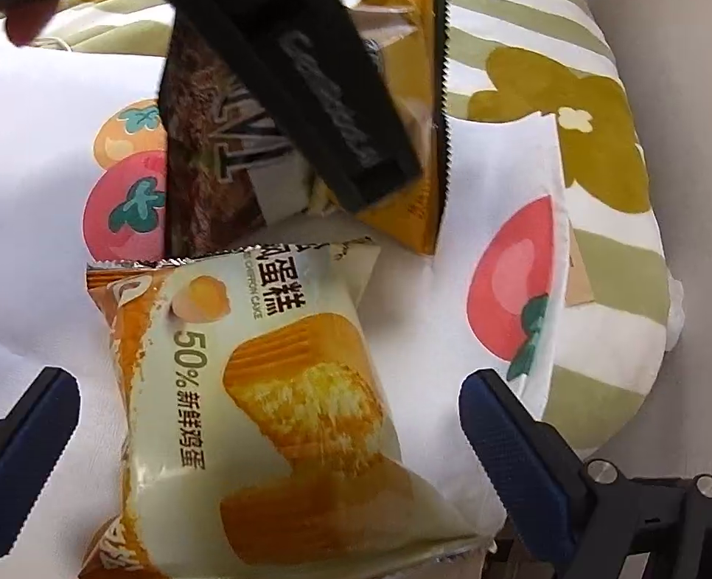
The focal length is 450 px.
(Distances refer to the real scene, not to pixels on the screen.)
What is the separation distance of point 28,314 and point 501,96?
0.516 meters

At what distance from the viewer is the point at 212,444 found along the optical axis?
0.303ft

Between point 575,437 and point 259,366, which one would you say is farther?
point 575,437

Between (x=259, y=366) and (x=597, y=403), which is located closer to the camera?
(x=259, y=366)

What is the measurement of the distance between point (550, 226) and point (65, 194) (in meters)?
0.206

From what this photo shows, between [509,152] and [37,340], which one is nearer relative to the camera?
[37,340]

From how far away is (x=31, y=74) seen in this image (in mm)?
183

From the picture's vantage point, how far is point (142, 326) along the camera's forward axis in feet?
0.357

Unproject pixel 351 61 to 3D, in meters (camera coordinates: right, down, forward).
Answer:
(0.001, -0.037, 0.068)

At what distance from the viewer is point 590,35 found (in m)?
0.586

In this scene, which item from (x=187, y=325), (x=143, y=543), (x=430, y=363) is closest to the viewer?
(x=143, y=543)

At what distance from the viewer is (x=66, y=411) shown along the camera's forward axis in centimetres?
9.4

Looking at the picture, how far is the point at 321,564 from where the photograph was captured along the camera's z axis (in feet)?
0.283

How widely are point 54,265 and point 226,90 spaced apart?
10.1 centimetres

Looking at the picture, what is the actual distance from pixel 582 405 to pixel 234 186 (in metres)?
0.385

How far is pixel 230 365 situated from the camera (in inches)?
4.10

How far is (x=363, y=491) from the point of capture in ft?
0.298

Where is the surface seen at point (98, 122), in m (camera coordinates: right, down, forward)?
(-0.121, -0.079, 0.179)

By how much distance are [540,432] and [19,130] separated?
0.809 ft

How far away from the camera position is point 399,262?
0.589 feet

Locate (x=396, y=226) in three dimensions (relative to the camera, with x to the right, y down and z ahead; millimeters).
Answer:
(16, -24, 176)

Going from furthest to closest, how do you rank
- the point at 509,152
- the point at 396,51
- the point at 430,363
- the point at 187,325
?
the point at 509,152, the point at 430,363, the point at 396,51, the point at 187,325
